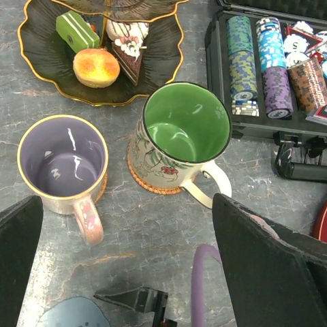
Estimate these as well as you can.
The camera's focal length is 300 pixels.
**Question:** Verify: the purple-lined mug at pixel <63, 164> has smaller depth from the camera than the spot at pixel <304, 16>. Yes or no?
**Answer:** Yes

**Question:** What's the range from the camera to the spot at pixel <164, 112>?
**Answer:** It's 39.3 centimetres away.

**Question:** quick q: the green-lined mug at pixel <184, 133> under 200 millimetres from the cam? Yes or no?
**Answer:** No

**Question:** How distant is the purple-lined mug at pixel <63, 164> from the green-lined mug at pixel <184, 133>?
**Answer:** I'd say 17.4 centimetres.

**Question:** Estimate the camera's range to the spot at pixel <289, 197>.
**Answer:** I'd estimate 46.6 centimetres.

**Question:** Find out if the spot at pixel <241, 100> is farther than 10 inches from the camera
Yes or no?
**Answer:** Yes

